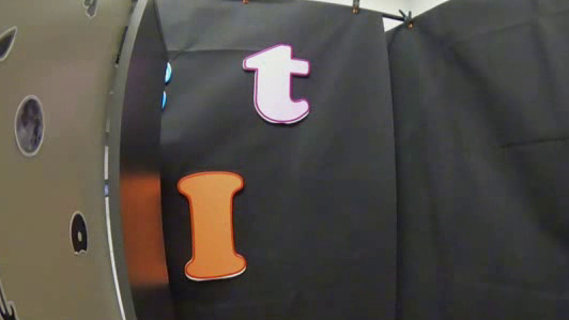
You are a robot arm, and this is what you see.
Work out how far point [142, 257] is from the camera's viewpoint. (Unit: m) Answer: Depth: 0.466 m.
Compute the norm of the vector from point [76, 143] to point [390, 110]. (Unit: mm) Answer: About 1001 mm, straight-line.
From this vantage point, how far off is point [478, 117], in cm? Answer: Roughly 82.0 cm.
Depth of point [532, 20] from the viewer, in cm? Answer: About 66.4 cm from the camera.
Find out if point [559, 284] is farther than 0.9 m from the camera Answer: No.
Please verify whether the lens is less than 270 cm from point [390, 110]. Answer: Yes.
